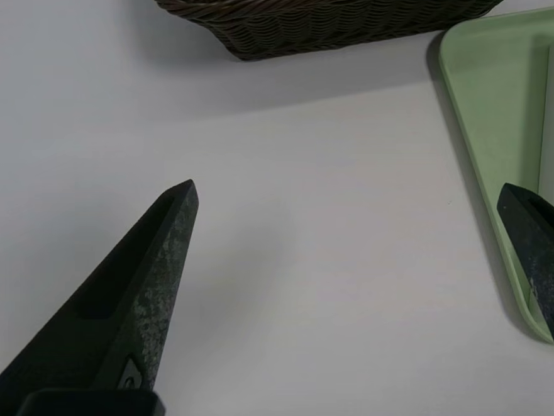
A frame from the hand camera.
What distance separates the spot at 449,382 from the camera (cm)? Close to 25.6 cm.
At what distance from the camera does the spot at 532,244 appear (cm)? Looks like 10.0 cm.
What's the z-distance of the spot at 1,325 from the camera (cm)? 30.8 cm, roughly.
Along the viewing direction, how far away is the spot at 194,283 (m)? 0.299 m, roughly.
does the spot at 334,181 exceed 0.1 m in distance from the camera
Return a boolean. true
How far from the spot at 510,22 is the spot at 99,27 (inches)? Estimated: 14.5 in.
